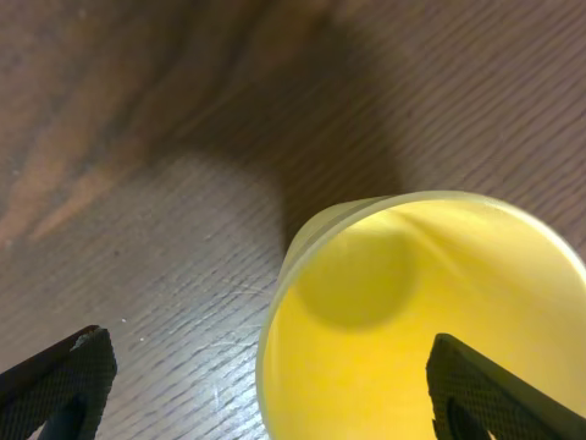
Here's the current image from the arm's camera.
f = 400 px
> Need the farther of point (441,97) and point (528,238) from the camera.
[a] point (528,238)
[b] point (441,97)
[b]
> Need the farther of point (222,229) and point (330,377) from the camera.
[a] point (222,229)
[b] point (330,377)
[a]
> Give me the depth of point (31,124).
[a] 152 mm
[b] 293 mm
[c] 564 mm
[a]
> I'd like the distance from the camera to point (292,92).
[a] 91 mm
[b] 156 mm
[b]
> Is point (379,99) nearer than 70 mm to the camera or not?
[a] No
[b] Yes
[a]
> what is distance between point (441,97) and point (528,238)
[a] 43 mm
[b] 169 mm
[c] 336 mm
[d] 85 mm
[d]
